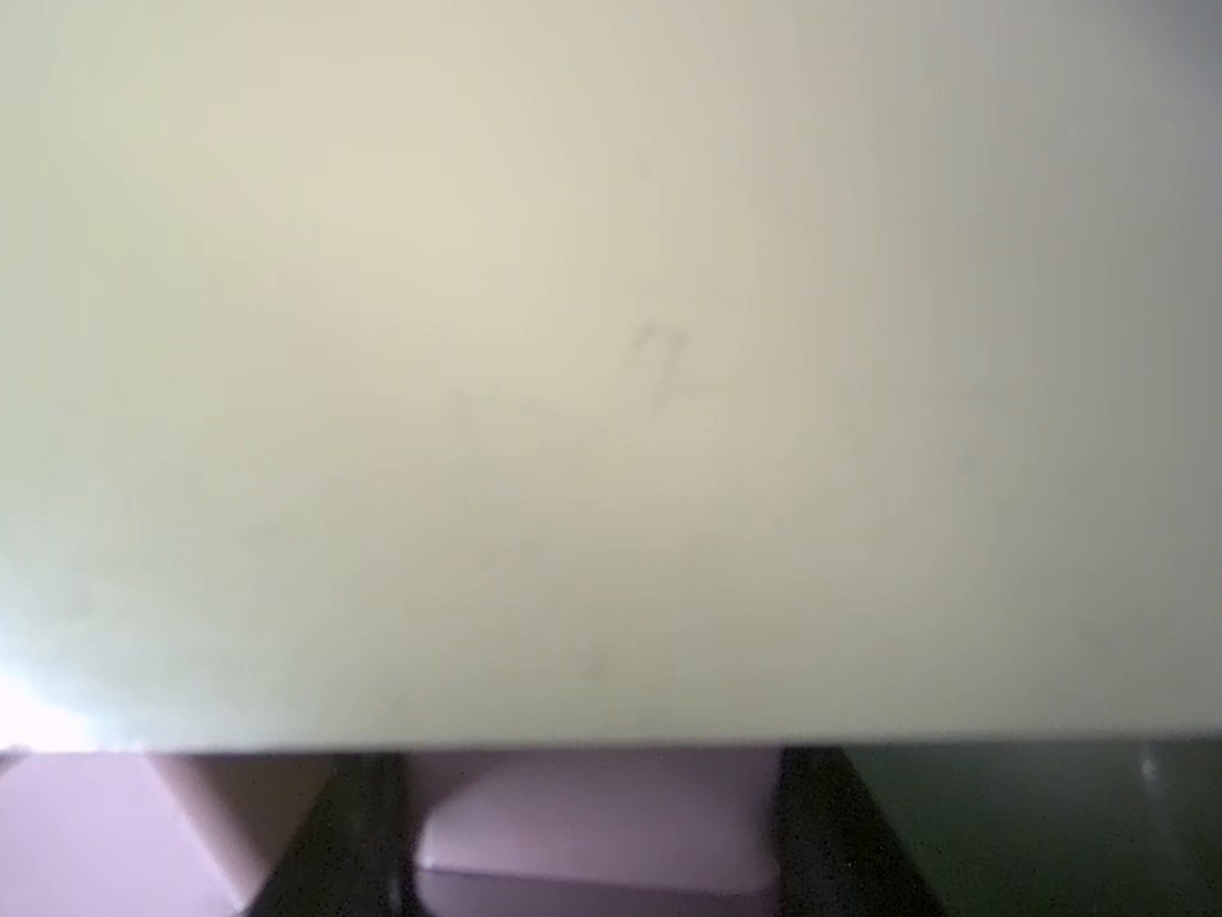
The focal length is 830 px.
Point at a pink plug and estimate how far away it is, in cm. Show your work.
Pixel: (593, 893)
Edge pixels: (413, 879), (778, 882)
Size in pixels = √((778 - 413)² + (882 - 879)²) = 365 px
Actual size ≈ 3.8 cm
Depth = focal length × actual size / size in pixels = 830 × 3.8 / 365 = 8.6 cm
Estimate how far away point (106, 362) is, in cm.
6.1
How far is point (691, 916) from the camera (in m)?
0.084
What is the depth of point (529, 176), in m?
0.060
